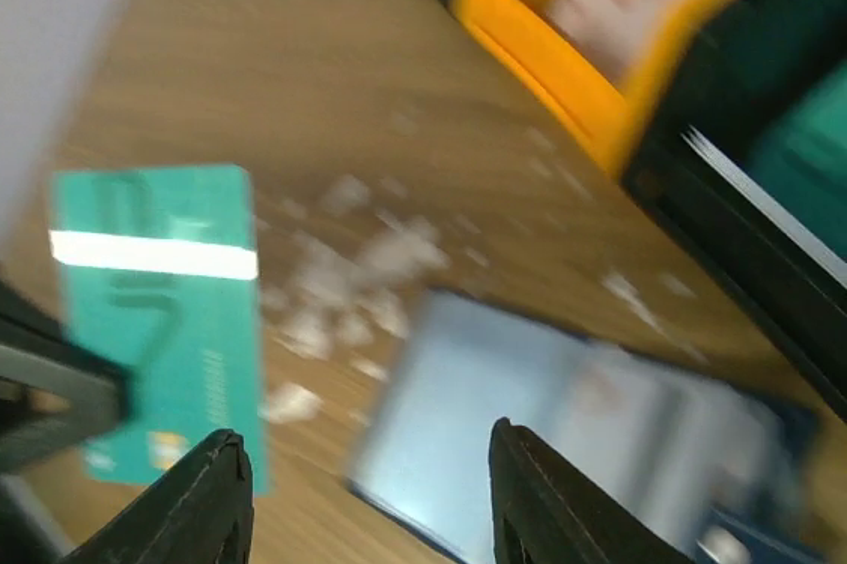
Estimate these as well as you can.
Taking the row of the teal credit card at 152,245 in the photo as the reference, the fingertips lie below it.
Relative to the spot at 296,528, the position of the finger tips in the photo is higher.
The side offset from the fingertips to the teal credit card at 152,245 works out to 2 inches to the left.
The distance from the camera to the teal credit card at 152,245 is 6 inches.
